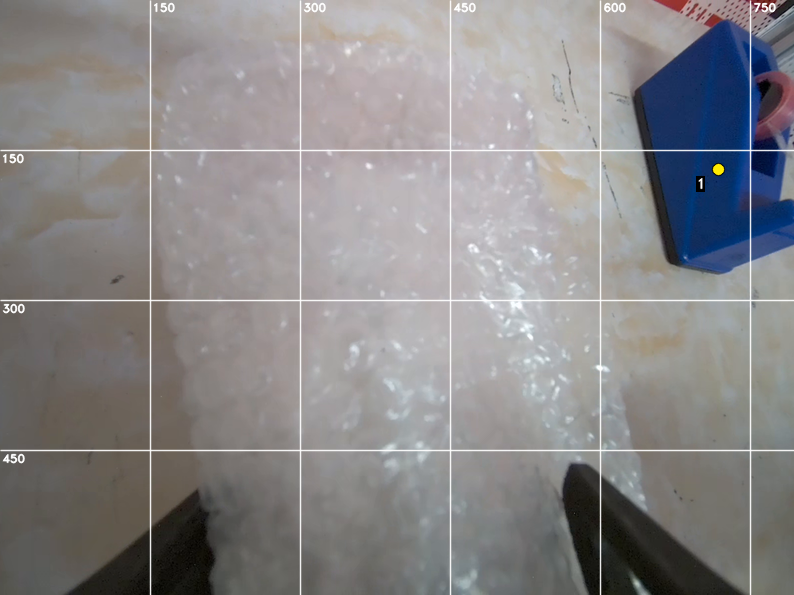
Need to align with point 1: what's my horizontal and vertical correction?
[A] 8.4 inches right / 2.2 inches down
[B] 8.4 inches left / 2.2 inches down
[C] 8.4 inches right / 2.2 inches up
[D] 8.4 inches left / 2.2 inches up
C
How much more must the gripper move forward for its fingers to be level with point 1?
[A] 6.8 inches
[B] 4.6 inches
A
